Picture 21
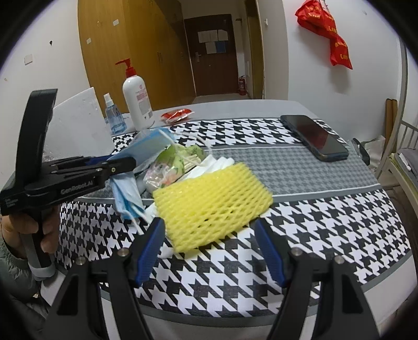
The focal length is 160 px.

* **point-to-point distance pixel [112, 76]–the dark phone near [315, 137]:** 64.8 in
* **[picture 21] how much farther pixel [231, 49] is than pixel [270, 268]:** 102.0 in
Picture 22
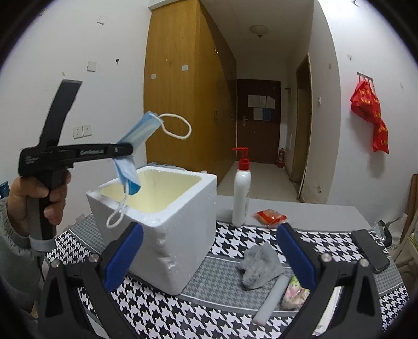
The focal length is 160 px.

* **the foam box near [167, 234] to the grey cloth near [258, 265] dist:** 7.1 in
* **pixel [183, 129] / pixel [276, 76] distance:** 119.9 in
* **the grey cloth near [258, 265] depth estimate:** 9.6 in
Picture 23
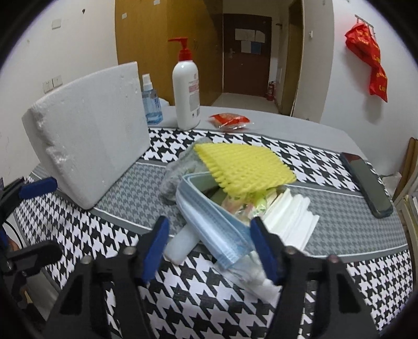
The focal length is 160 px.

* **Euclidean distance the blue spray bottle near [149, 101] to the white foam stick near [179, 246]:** 13.1 in
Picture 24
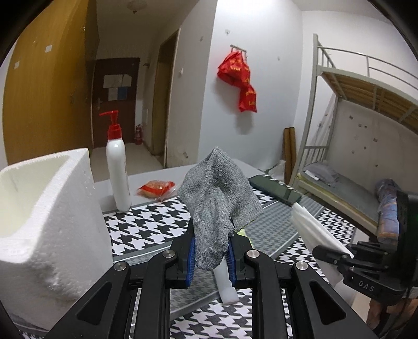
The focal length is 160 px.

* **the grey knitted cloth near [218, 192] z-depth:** 4.6 in
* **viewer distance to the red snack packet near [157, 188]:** 13.9 in
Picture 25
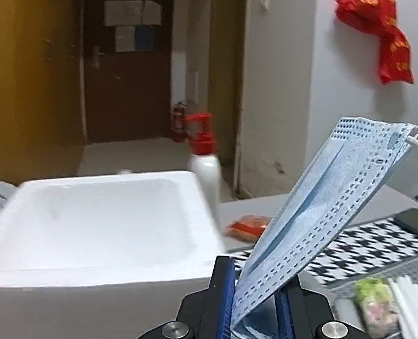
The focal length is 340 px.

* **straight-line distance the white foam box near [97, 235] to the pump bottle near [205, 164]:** 6.5 in
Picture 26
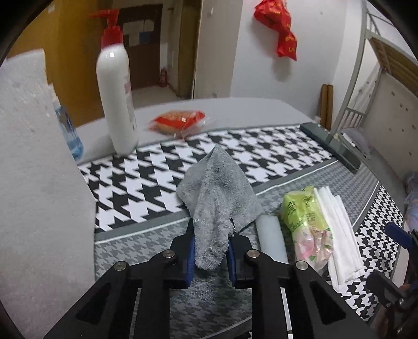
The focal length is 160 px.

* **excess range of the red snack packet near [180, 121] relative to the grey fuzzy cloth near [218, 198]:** 4.3 in
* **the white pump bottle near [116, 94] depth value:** 5.4 in
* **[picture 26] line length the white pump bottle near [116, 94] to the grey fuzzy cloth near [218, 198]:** 6.1 in
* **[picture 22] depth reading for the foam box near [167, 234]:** 6.5 in
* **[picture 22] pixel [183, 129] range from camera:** 56.4 in
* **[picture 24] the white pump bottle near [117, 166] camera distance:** 10.0 in
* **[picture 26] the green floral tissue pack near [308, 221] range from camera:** 4.6 in
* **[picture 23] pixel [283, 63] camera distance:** 81.2 in
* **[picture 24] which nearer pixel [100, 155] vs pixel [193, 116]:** pixel [193, 116]
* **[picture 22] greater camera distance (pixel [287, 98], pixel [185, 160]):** pixel [287, 98]
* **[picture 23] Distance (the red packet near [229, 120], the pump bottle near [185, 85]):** 4.3 in
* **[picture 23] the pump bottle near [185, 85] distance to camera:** 10.3 in
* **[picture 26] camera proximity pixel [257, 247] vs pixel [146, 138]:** pixel [257, 247]
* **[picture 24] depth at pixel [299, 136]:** 82.7 in
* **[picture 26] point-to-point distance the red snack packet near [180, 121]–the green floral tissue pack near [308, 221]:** 8.2 in
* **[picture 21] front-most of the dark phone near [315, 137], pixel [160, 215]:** pixel [160, 215]
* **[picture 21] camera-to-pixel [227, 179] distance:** 6.8 in
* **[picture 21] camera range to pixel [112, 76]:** 42.2 in
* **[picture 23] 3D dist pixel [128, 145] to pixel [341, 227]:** 12.8 in
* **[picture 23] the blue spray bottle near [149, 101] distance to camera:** 13.0 in
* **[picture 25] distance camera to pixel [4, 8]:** 41.9 in
